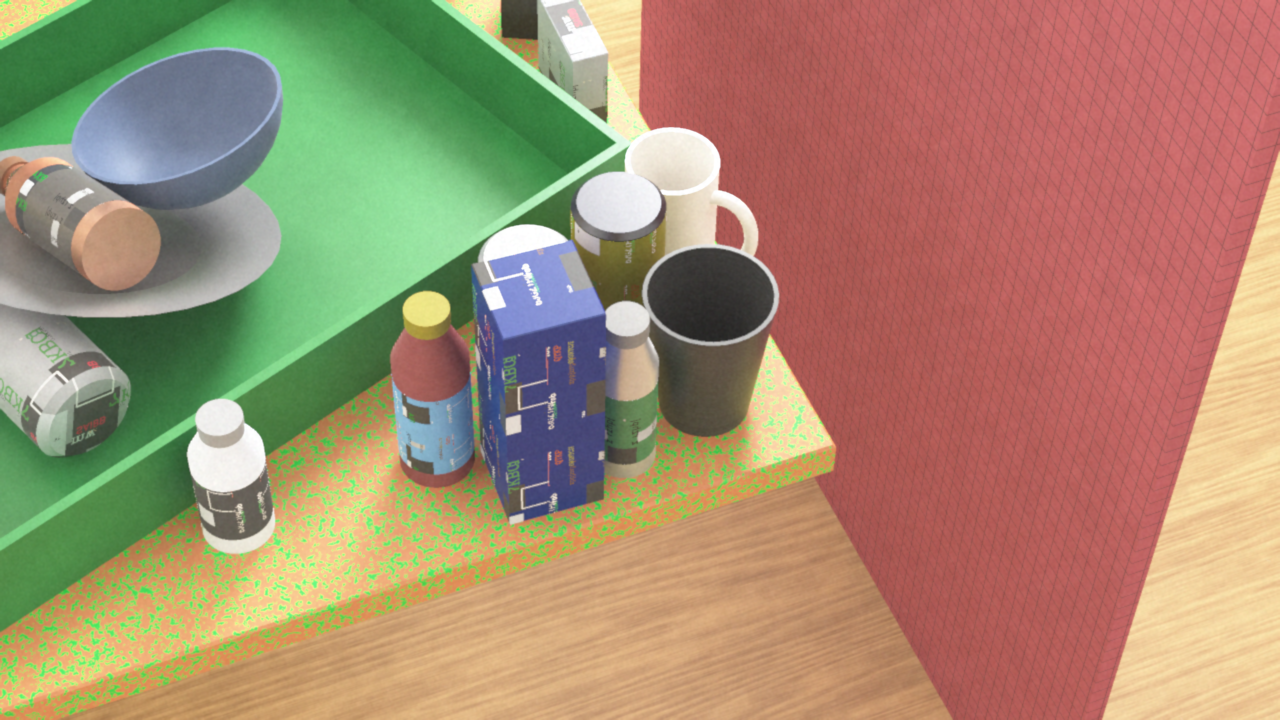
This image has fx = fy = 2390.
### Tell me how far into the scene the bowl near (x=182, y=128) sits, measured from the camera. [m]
Approx. 1.77 m.

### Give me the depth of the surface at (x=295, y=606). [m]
Approx. 1.57 m.

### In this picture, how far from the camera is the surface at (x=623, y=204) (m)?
Approx. 1.64 m.

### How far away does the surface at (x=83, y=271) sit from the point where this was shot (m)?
Approx. 1.60 m.

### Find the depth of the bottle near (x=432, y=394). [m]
Approx. 1.55 m.

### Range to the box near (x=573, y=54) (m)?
Approx. 1.80 m.

